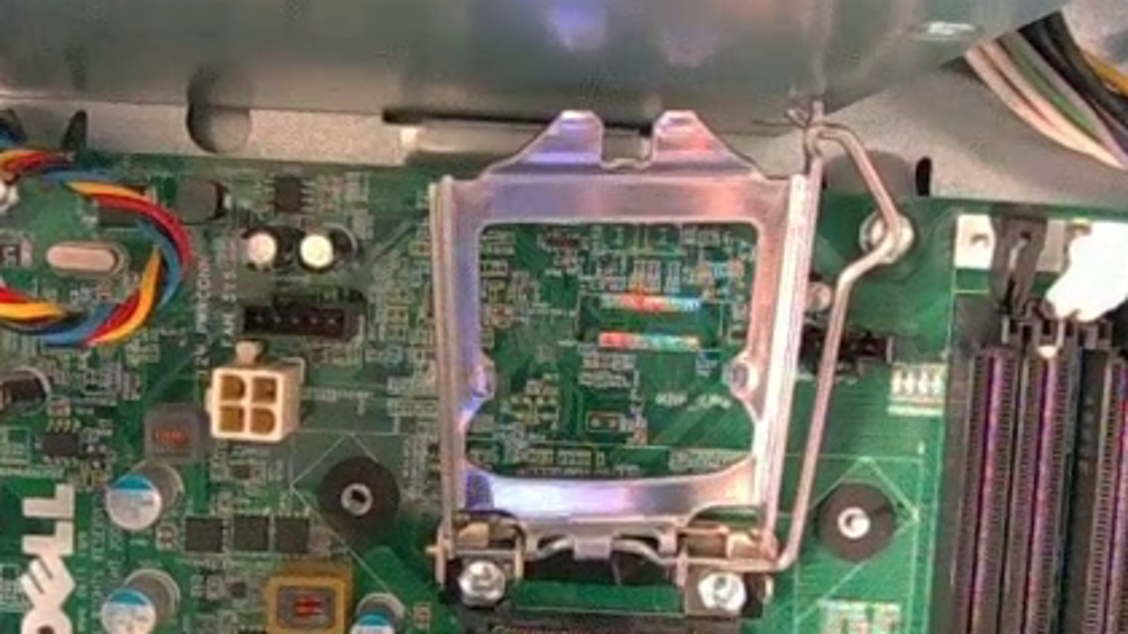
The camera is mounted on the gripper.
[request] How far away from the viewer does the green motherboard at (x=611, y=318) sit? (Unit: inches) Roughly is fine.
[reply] Its depth is about 6 inches.
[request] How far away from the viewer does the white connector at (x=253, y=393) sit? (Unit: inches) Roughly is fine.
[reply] Its depth is about 6 inches.
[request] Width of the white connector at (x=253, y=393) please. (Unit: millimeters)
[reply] Best guess: 12 millimeters.
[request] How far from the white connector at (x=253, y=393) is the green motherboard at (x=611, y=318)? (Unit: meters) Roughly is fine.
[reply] approx 0.05 meters
